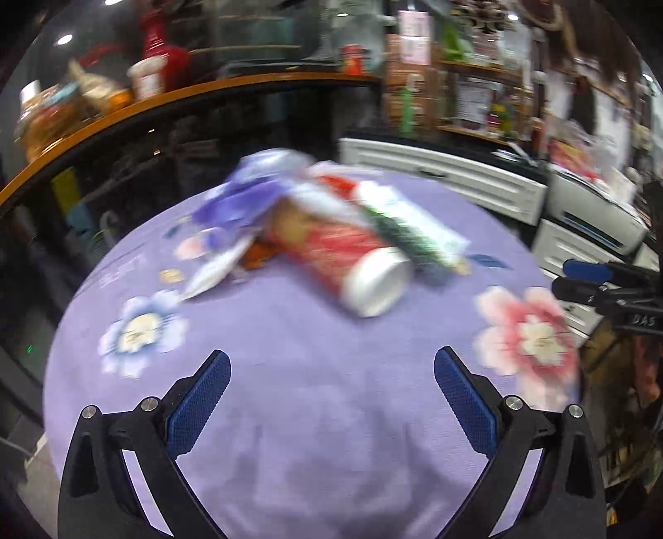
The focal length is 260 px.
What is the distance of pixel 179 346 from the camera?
216mm

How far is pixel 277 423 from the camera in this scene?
0.533 ft

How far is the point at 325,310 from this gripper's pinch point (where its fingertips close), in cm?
11.6

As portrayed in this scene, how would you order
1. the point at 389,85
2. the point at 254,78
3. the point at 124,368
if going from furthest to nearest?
1. the point at 389,85
2. the point at 254,78
3. the point at 124,368

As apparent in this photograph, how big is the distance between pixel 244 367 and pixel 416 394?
143 millimetres

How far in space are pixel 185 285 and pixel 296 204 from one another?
17.8cm

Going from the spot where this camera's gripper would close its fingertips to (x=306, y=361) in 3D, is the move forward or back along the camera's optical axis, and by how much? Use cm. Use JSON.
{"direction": "forward", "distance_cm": 7.3}

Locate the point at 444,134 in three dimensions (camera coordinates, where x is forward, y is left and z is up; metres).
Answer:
(0.847, -0.457, 0.586)

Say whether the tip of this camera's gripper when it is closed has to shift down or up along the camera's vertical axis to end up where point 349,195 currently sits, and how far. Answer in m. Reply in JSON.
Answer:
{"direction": "up", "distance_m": 0.124}

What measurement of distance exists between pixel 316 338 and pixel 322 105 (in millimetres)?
1491

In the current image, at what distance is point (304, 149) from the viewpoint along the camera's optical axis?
1493mm

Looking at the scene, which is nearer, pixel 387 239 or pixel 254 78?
pixel 387 239

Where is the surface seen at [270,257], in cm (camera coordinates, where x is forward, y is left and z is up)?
(31.9, 8.0, 2.6)

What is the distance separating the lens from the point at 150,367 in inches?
7.70

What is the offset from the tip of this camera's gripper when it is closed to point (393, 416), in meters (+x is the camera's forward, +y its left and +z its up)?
(0.031, -0.045, -0.065)

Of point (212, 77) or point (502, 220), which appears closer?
point (212, 77)

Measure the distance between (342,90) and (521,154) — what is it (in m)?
1.061

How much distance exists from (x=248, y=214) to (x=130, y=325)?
205 millimetres

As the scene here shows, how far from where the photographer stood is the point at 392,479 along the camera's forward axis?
0.410ft

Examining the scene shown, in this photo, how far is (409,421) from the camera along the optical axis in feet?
0.516

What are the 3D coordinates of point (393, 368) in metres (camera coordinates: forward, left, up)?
(0.193, -0.049, -0.073)

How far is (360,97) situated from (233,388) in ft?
4.818

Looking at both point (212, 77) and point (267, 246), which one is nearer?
point (267, 246)

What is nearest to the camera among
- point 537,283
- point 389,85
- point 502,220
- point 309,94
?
point 537,283

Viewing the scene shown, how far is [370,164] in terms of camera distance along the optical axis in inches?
36.18

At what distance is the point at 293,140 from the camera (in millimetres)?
1504

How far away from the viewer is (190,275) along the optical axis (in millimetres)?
302
